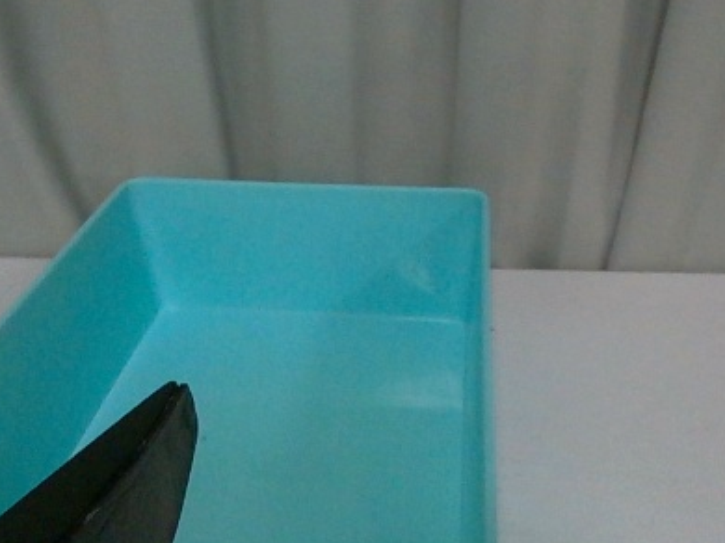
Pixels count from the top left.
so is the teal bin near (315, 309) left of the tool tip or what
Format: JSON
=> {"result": true}
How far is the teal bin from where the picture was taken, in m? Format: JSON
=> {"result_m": 0.525}
